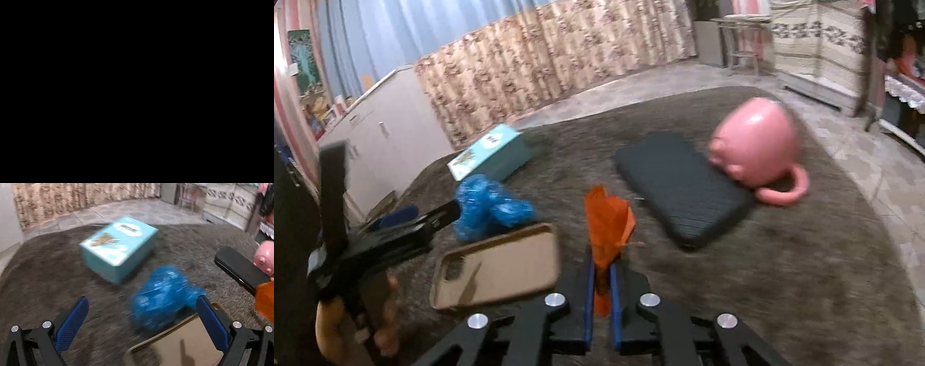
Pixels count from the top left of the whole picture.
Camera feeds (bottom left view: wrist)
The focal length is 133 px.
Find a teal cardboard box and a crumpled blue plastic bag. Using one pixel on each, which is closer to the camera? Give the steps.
Teal cardboard box: at (119, 247), depth ≈ 18.0 cm
Crumpled blue plastic bag: at (163, 295), depth ≈ 12.0 cm
Depths: 12.0 < 18.0
Answer: crumpled blue plastic bag
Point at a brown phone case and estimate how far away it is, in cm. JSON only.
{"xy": [176, 355], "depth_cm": 11.6}
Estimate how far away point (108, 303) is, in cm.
16.5
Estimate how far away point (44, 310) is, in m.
0.138
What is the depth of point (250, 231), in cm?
157.5
